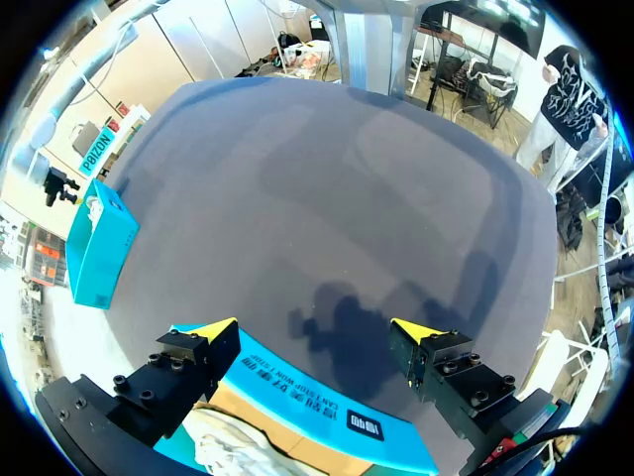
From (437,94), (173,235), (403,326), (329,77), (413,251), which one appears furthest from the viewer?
(329,77)

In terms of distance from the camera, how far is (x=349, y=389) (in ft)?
0.87

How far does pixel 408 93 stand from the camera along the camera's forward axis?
145.8cm

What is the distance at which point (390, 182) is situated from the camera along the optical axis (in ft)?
1.18

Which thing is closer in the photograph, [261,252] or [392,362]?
[392,362]

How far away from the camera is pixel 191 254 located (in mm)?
378

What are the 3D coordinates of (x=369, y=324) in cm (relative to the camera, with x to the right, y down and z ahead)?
(8.2, 12.4, 29.2)

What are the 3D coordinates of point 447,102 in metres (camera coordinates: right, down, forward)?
(1.269, -1.349, 1.376)

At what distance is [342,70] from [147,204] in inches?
36.79

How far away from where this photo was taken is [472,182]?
0.33 metres

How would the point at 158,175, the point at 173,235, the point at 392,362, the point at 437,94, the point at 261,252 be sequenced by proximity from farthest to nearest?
the point at 437,94, the point at 158,175, the point at 173,235, the point at 261,252, the point at 392,362

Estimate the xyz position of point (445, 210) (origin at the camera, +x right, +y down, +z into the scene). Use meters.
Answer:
(0.237, -0.059, 0.327)

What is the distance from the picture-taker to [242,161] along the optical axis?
0.43 meters

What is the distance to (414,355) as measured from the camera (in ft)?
0.25

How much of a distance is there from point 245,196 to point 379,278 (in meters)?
0.29

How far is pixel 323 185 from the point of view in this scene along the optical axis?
14.82 inches

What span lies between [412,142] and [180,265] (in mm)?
559

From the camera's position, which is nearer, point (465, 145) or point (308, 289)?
point (308, 289)

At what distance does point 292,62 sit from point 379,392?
2853 millimetres

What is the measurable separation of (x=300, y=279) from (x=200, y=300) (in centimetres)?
20.1

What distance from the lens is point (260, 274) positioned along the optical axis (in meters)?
0.34

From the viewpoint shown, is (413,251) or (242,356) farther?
(413,251)

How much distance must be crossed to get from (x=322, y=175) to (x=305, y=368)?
13.38 inches
